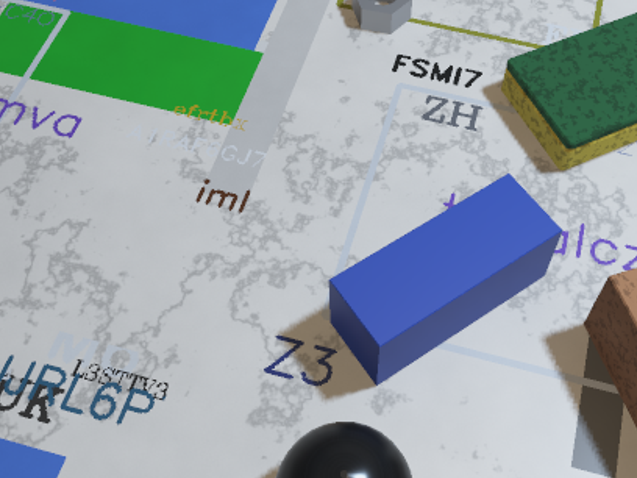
Does the nut at (381,13) or the block at (441,277) sit farther from the camera?
1. the nut 2. the block
Answer: 1. the nut
For the point at (386,278) and the sponge at (608,86), which is farther from the camera?
1. the point at (386,278) 2. the sponge at (608,86)
Answer: 2. the sponge at (608,86)
Depth-wise, the point at (530,14) or the point at (342,252): which comes first?
1. the point at (530,14) 2. the point at (342,252)
Answer: 2. the point at (342,252)
Tell me the distance from the viewpoint to the point at (131,47).
1. 52 cm 2. 20 cm 3. 33 cm
Answer: 1. 52 cm
30 cm — is the point at (416,206) closer than that to the camera?
1. No 2. Yes
Answer: 1. No
Can you tell if the point at (311,191) is more than 72 cm away from the camera?
1. Yes 2. No
Answer: 2. No
Distance from camera to the point at (392,2): does it exceed 42 cm?
1. No 2. Yes
Answer: 2. Yes
Please estimate how far the sponge at (608,86) lies from the point at (131,47).
1. 28 cm 2. 110 cm 3. 14 cm 4. 55 cm
Answer: 1. 28 cm
